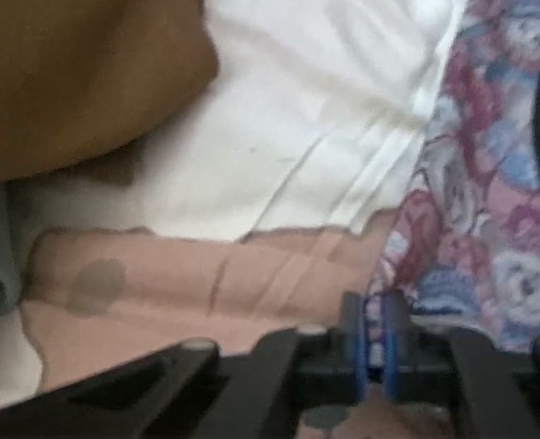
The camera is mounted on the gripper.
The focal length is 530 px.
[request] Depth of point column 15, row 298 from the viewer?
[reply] 0.200 m.
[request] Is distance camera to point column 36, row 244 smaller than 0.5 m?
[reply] Yes.
